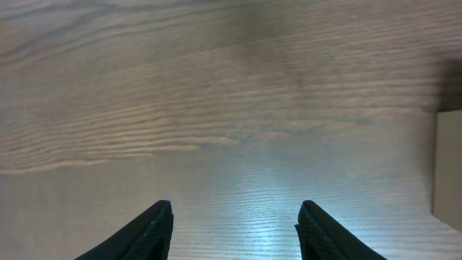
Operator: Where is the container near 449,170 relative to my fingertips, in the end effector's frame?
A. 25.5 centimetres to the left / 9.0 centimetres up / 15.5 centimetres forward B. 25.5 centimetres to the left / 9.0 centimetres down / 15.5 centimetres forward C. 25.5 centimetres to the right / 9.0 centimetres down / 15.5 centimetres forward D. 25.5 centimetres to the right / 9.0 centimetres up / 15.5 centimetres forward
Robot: C. 25.5 centimetres to the right / 9.0 centimetres down / 15.5 centimetres forward
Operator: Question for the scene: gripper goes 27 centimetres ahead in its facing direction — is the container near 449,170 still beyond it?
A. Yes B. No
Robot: B. No
